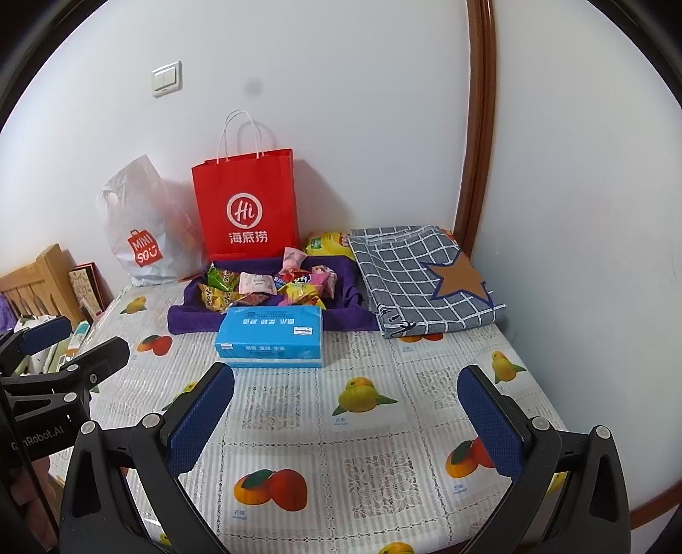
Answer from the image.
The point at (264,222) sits 55 cm from the camera.
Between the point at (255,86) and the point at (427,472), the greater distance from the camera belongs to the point at (255,86).
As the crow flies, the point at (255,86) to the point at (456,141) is 53 cm.
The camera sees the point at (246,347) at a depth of 34 cm.
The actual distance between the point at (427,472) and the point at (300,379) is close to 22 cm.
